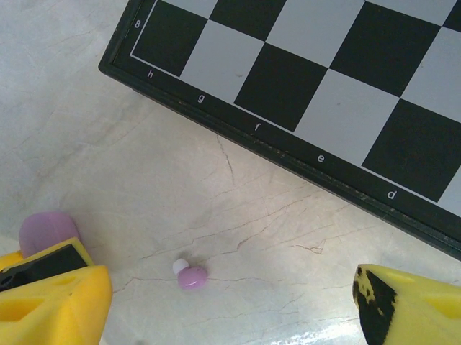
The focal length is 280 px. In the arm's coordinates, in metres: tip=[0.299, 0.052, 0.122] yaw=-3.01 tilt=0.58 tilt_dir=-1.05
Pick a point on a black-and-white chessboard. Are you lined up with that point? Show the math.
Black-and-white chessboard: pixel (324, 72)
Spot straight below the gripper: (269, 233)
Offset right in the image ≈ 0.038 m
Offset up in the image ≈ 0.095 m
Image right, in the arm's axes = (cos(yaw), sin(yaw)) = (cos(-3.01), sin(-3.01)) = (-0.991, -0.131)
Image up, in the arm's axes = (-sin(yaw), cos(yaw)) = (0.131, -0.991)
Move = offset right * image right + offset up * image up = 0.038 * (-0.991, -0.131) + 0.095 * (0.131, -0.991) = (-0.025, -0.099) m
Goal = tip + move = (0.299, 0.052) + (-0.025, -0.099) = (0.274, -0.047) m
Length of the move = sqrt((-0.025)^2 + (-0.099)^2) = 0.102 m
Lined up (within 0.02 m)? 0.102 >= 0.02, so no
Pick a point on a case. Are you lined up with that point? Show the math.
Case: pixel (43, 228)
Spot straight below the gripper: (269, 233)
Offset right in the image ≈ -0.176 m
Offset up in the image ≈ 0.003 m
Image right, in the arm's axes = (cos(yaw), sin(yaw)) = (cos(-3.01), sin(-3.01)) = (-0.991, -0.131)
Image up, in the arm's axes = (-sin(yaw), cos(yaw)) = (0.131, -0.991)
Move = offset right * image right + offset up * image up = -0.176 * (-0.991, -0.131) + 0.003 * (0.131, -0.991) = (0.175, 0.020) m
Goal = tip + move = (0.299, 0.052) + (0.175, 0.020) = (0.474, 0.072) m
Length of the move = sqrt(0.175^2 + 0.020^2) = 0.176 m
Lined up (within 0.02 m)? 0.176 >= 0.02, so no
